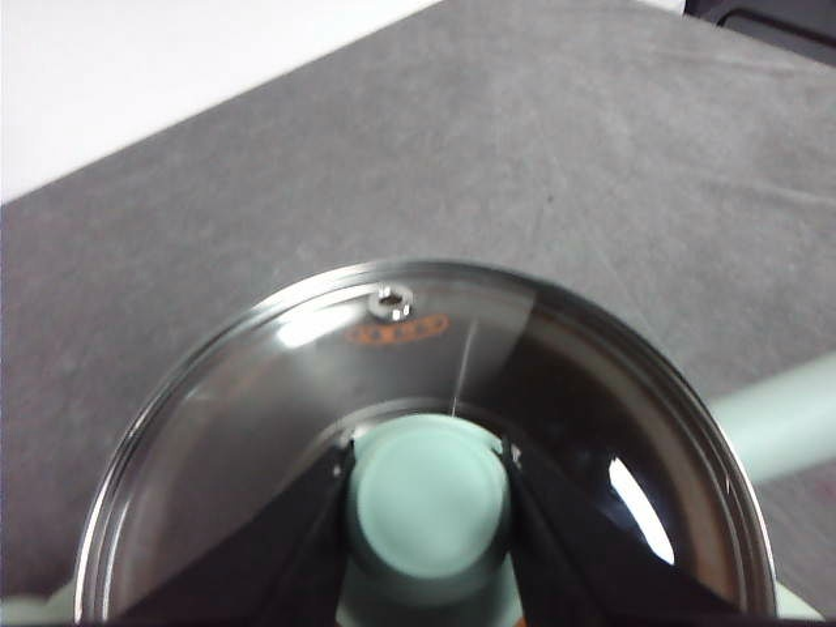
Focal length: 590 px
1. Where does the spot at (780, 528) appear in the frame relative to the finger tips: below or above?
below
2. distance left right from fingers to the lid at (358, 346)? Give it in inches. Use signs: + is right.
-0.9
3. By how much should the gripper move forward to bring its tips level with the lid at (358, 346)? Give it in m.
0.074
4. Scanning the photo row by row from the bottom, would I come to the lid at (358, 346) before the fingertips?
no
